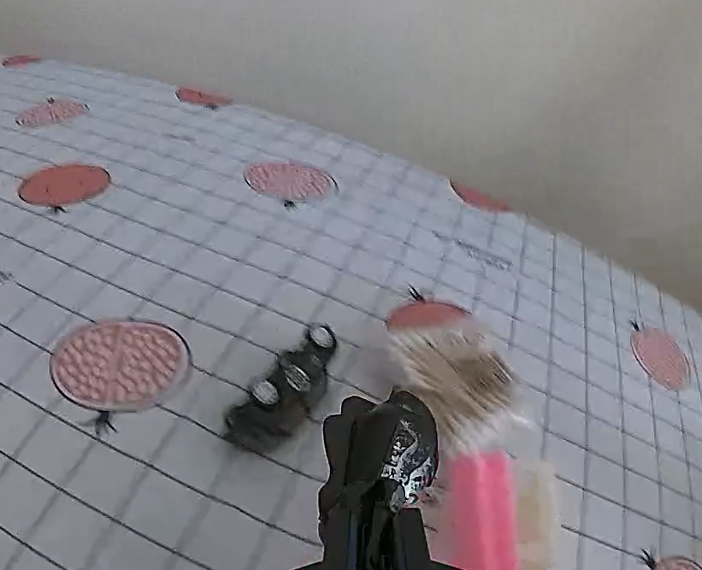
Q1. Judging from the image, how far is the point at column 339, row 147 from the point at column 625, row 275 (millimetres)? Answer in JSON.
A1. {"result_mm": 289}

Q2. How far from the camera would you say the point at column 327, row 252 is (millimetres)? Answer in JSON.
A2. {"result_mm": 348}

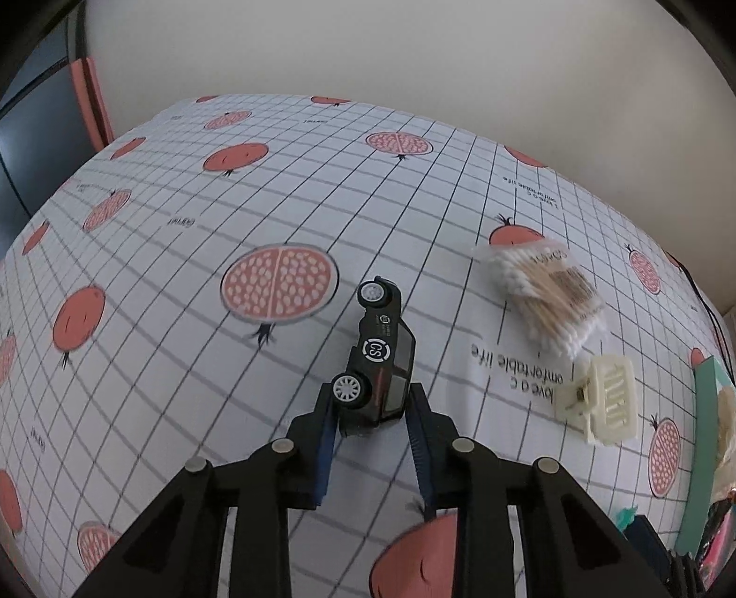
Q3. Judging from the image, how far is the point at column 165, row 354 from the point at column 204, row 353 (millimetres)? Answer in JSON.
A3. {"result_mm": 27}

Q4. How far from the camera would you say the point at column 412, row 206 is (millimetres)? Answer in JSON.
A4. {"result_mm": 214}

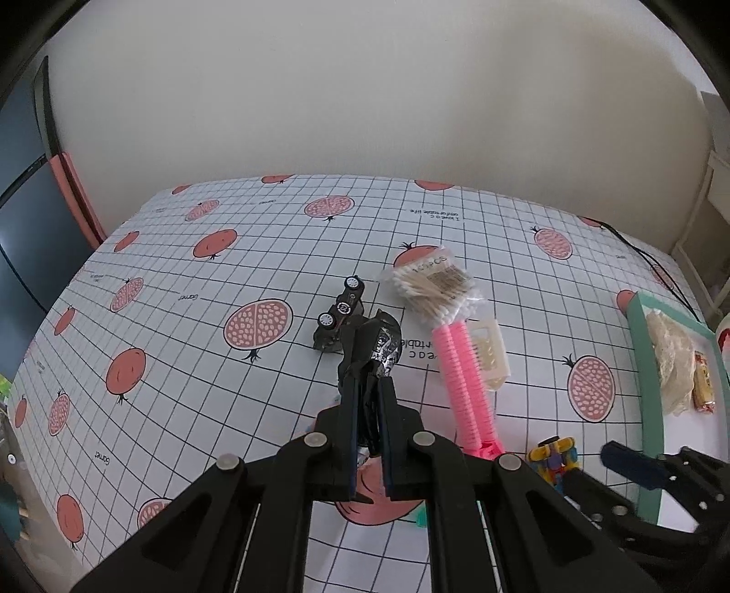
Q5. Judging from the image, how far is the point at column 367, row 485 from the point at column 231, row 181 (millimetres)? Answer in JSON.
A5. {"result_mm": 592}

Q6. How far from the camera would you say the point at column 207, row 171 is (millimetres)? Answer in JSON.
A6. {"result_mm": 582}

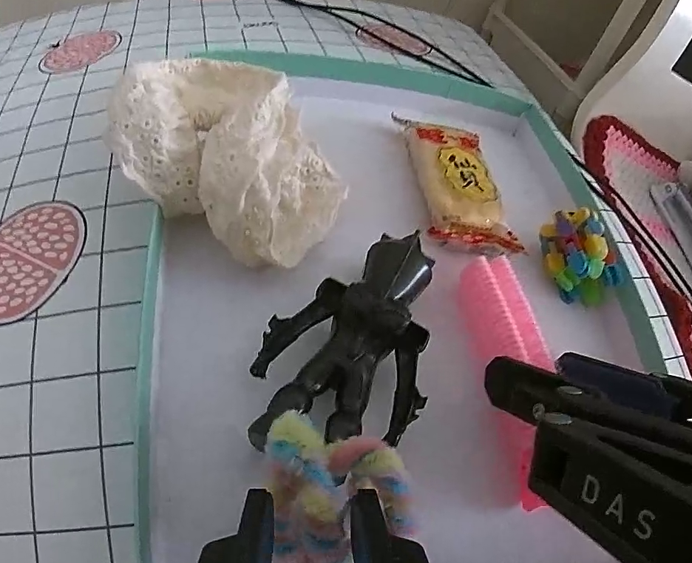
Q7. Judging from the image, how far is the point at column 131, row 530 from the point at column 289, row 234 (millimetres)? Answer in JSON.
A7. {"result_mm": 127}

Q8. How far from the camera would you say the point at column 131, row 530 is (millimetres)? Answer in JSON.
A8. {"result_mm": 123}

